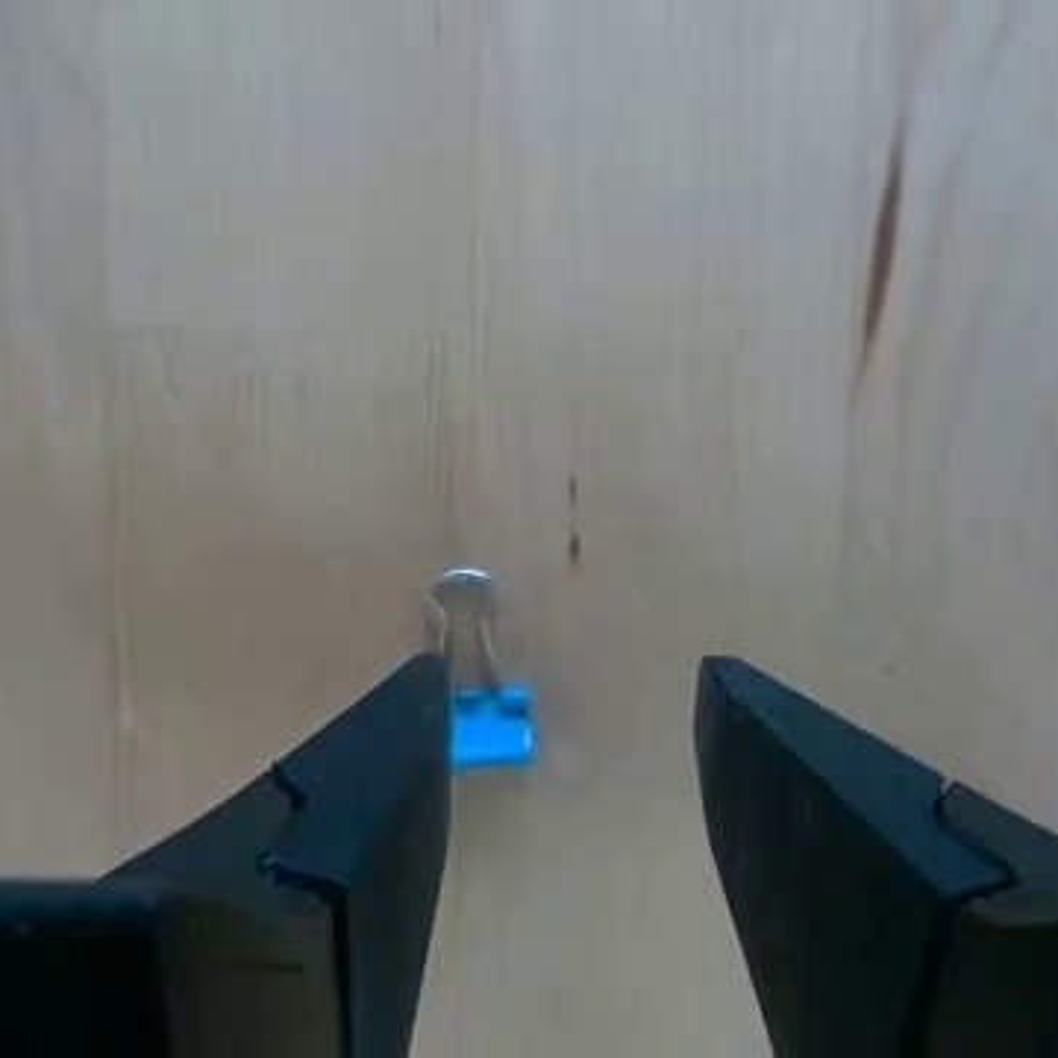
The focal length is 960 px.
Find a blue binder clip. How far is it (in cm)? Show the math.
Position in the image: (489, 733)
Endpoints: (471, 569), (495, 765)
Apparent span = sqrt((495 - 471)^2 + (765 - 569)^2) = 197 px
Real span ≈ 2.5 cm
Distance from the camera = focal length * real span / apparent span = 960 * 2.5 / 197 = 12.2 cm
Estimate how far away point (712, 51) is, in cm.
11.9
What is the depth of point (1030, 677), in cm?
12.6
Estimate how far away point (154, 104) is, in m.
0.121
